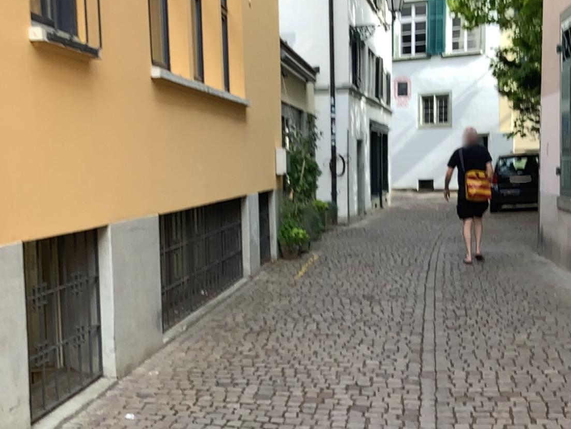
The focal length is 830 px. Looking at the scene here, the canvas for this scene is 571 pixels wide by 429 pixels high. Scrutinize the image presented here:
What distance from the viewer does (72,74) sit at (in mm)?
4730

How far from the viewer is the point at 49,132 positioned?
14.6ft

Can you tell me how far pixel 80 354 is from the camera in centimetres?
488

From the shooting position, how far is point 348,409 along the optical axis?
4.77 metres

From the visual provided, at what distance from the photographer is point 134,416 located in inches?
183

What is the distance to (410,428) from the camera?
4416 mm
